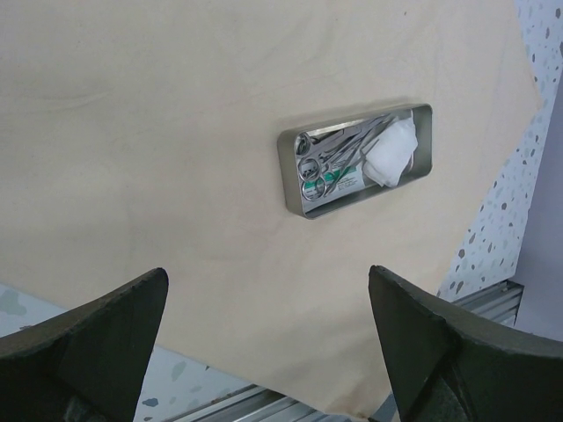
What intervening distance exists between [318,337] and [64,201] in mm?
319

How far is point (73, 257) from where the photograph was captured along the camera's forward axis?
25.9 cm

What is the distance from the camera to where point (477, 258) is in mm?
614

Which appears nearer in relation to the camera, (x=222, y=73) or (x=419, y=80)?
(x=222, y=73)

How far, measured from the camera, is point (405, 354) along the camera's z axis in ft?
0.348

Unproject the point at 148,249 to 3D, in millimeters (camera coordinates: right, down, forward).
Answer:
(-117, 30, 288)

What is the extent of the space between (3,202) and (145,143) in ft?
0.330

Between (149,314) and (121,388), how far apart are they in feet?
0.089

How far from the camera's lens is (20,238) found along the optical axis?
0.781 feet

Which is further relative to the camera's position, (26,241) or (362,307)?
(362,307)

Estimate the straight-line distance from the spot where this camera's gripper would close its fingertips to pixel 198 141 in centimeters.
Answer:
17.7

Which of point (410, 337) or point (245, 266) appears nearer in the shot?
point (410, 337)

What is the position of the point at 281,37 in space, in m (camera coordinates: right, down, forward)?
(-0.006, -0.157, 0.304)

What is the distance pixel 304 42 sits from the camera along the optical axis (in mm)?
318

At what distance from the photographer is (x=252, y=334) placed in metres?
0.373

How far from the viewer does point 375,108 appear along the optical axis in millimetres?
386

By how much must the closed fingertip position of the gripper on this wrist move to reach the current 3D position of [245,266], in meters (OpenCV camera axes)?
(-0.034, 0.029, 0.199)

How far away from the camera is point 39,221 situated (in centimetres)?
24.1

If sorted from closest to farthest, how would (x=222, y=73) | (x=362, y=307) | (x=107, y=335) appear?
1. (x=107, y=335)
2. (x=222, y=73)
3. (x=362, y=307)

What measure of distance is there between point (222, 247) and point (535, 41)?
58.9cm

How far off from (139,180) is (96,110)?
0.192 feet

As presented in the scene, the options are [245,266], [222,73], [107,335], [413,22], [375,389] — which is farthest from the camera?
[375,389]

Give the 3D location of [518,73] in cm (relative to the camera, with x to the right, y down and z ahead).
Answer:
(36.3, -22.1, 53.2)

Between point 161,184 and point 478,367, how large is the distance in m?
0.262

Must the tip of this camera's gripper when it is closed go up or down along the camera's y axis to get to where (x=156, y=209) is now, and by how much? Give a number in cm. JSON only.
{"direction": "up", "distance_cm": 2.8}

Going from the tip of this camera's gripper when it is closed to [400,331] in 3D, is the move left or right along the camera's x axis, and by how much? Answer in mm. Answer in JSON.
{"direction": "right", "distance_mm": 45}

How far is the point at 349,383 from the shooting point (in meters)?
0.493
